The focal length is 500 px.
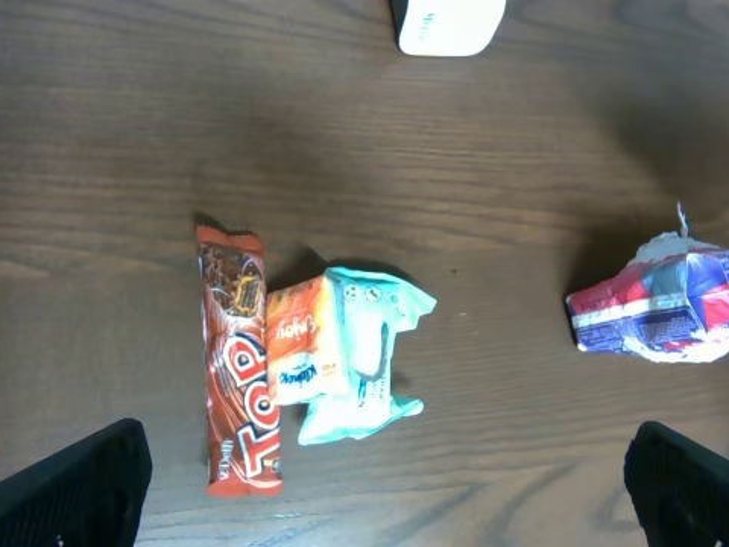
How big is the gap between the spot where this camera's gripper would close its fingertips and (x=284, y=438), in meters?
0.265

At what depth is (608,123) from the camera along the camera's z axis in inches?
19.14

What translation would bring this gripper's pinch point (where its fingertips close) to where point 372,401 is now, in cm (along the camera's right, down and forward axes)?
(0.3, 4.9, 22.3)

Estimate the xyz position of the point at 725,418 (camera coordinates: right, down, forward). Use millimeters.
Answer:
(327, 132, 429)

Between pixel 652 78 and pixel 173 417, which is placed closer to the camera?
pixel 173 417

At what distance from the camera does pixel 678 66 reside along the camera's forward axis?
1.749ft

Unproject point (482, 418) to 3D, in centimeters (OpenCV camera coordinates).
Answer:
(9.1, 11.2, 37.7)

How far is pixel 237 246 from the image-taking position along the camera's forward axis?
349 millimetres

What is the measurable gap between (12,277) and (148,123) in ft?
0.461

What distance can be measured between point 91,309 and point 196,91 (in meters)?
0.182

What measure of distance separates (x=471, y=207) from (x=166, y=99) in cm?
25.9

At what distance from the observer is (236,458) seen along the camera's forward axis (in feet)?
1.027

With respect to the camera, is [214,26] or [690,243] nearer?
[690,243]

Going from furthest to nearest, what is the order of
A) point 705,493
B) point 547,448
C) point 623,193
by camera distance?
1. point 623,193
2. point 547,448
3. point 705,493

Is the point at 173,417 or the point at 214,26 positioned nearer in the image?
the point at 173,417

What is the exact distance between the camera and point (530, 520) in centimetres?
36.6

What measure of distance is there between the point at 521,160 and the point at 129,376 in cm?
36.5

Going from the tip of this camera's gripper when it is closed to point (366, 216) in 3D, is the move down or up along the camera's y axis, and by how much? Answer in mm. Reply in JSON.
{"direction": "up", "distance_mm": 80}

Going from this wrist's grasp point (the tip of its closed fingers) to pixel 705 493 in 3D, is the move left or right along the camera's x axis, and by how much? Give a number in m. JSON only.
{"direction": "right", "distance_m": 0.048}

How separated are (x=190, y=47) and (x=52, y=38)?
0.097m

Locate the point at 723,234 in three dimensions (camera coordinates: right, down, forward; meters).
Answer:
(0.368, -0.040, 0.485)

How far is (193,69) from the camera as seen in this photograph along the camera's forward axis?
0.395 m

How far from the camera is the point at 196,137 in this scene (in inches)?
15.00

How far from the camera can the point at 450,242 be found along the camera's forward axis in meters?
0.409

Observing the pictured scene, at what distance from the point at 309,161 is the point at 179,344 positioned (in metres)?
0.169

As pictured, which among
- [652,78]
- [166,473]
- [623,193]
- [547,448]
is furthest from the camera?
[652,78]

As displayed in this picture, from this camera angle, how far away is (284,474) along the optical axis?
1.101ft
